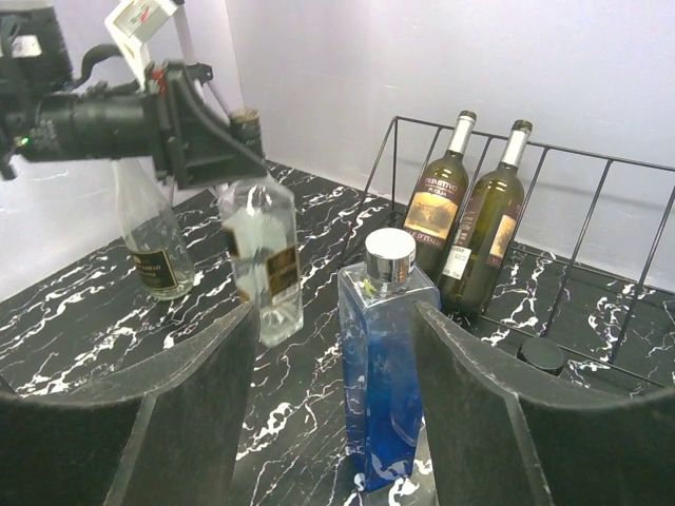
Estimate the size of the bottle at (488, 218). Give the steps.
Real span ≈ 29.9 cm
Edges: (456, 309), (524, 120)
Span in pixels = √((524 − 456)² + (309 − 120)²) = 201 px
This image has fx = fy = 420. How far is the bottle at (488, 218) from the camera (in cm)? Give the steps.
Distance = focal length × real span / span in pixels = 420 × 29.9 / 201 = 62.5 cm
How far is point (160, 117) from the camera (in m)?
0.34
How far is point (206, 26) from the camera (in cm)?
89.7
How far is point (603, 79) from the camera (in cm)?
58.0
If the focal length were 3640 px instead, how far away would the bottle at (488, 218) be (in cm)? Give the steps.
Distance = focal length × real span / span in pixels = 3640 × 29.9 / 201 = 541.5 cm
